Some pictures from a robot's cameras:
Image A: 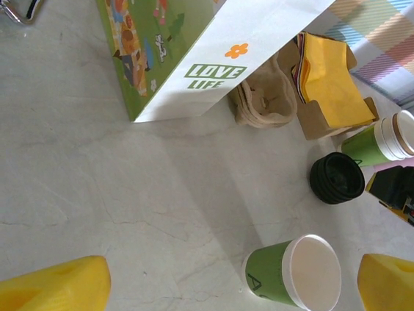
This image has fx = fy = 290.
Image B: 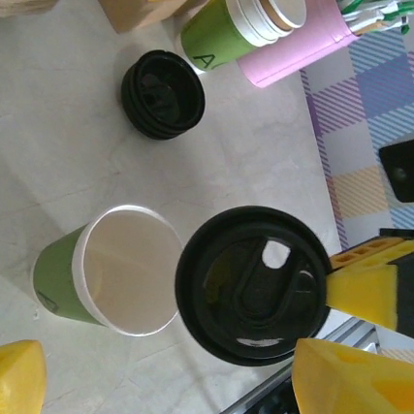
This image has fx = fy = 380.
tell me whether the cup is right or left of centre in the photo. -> left
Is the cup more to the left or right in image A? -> right
